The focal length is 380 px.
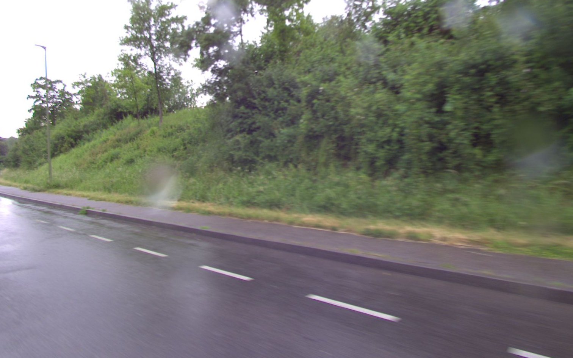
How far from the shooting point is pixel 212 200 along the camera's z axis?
12.1 meters

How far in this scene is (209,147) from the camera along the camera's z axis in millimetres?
16361

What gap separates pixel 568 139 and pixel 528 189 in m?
1.60

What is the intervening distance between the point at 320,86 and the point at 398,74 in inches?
117

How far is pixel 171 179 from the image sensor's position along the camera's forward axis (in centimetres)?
1489

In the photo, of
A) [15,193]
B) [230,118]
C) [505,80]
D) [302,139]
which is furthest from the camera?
[15,193]

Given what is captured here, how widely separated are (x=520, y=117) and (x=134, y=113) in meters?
34.9

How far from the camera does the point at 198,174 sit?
15381 mm

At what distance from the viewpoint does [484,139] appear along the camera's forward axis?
9.03 m

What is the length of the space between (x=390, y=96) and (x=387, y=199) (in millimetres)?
3279

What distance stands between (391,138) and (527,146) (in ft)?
9.52

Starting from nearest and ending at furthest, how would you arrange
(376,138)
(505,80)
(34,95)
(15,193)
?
(505,80), (376,138), (15,193), (34,95)

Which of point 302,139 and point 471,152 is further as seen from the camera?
point 302,139

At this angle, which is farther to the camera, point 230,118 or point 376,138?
point 230,118

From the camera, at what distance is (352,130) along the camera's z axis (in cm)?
1128

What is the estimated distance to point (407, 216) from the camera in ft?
26.8

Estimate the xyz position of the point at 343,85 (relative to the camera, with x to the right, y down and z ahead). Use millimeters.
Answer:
(1749, -2826, 11743)

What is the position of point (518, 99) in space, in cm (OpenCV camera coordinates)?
(505, -171, 844)

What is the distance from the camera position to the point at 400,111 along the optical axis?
9.93 metres

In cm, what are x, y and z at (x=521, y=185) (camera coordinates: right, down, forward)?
(469, 12, 783)

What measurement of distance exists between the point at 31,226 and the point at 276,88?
30.4 ft

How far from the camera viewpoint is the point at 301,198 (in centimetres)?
1020

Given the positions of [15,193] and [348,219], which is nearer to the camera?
[348,219]
